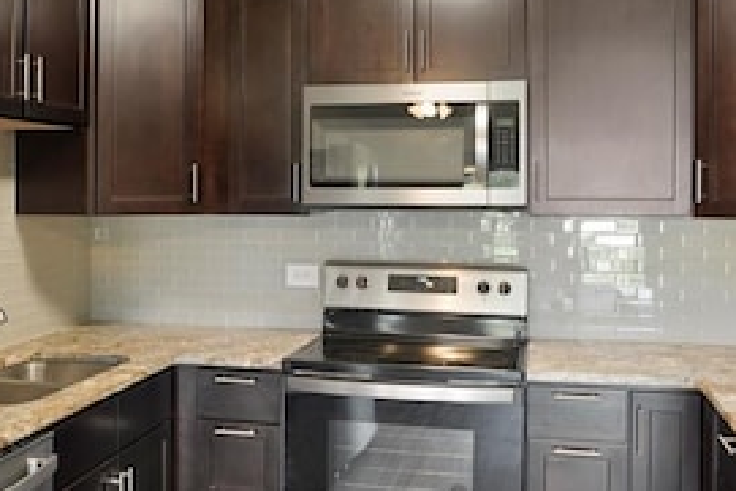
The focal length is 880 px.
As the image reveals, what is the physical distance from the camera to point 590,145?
3.15m

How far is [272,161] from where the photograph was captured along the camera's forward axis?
3.32 m

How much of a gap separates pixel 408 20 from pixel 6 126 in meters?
1.48

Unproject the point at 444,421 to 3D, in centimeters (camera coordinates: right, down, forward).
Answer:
(24, 56, 294)

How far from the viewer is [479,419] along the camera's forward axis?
2.93m

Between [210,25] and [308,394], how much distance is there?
1437 mm

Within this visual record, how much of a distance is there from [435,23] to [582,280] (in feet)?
3.73

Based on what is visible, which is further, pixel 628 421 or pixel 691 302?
pixel 691 302

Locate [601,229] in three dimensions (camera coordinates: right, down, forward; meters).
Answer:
(0.88, -0.07, 3.47)

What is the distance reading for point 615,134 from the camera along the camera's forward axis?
10.3 ft

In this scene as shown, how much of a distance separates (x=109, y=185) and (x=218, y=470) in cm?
109

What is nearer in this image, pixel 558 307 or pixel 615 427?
pixel 615 427

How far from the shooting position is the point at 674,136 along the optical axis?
311cm

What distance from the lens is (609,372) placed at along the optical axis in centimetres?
293

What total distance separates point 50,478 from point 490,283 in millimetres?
1766

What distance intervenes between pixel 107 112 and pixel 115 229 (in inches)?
31.8

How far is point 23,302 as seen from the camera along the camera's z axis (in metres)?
3.32

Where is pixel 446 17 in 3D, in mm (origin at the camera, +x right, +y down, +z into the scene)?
(283, -836, 3198)

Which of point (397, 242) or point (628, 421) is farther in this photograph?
point (397, 242)

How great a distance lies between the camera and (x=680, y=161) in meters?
3.12

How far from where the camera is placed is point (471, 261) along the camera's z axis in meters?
3.53
